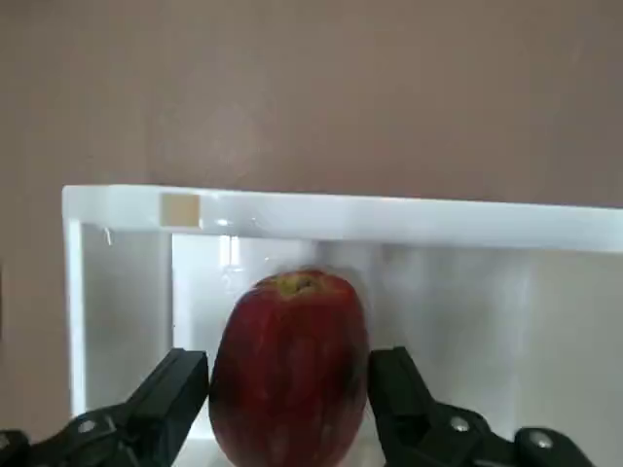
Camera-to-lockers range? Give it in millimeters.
I don't see any lockers in this image.
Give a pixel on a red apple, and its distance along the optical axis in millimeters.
<290, 375>, 127 millimetres
